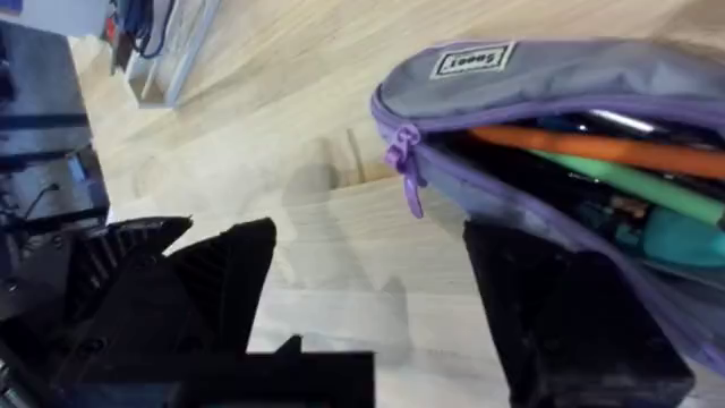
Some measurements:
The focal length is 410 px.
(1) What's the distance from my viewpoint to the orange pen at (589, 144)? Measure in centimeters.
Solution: 17.8
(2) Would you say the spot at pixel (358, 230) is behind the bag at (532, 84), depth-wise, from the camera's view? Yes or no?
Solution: yes
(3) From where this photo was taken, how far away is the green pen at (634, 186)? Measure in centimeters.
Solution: 17.5
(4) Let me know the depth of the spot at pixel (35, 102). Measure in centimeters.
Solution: 415.0
